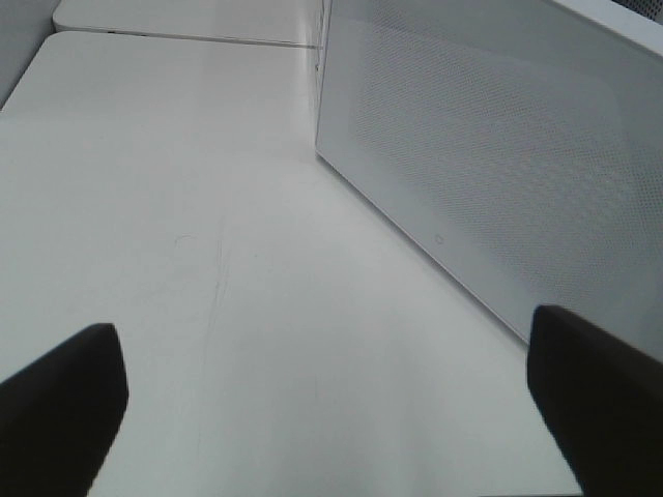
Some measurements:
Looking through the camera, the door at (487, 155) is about 14.5 inches away.
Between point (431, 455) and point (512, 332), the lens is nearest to point (431, 455).
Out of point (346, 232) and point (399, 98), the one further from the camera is point (346, 232).
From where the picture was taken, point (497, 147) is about 14.1 inches away.
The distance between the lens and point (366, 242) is 19.0 inches.
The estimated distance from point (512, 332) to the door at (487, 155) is 6.3 inches.
